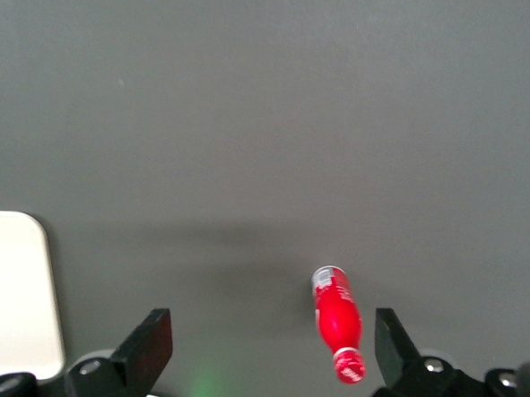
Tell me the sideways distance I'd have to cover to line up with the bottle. right 63 mm
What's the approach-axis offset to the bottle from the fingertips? 220 mm
